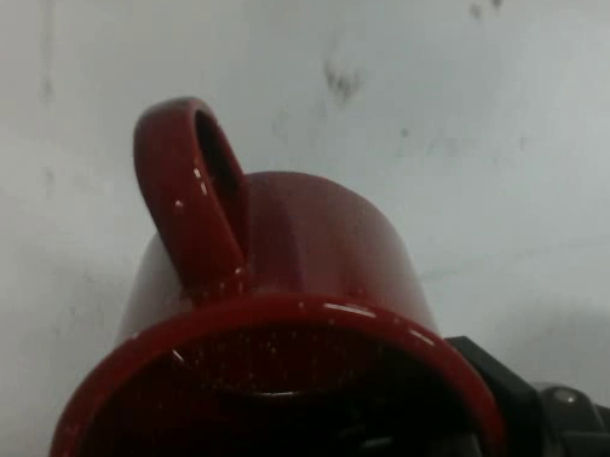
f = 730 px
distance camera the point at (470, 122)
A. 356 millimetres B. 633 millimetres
A.

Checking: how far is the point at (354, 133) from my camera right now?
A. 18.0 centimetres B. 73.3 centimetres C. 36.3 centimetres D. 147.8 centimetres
C.

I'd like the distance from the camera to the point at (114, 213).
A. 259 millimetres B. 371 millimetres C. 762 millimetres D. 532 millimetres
B.

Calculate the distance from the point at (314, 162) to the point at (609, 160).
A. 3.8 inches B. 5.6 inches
B.

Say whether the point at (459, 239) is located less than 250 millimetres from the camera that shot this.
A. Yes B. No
B.

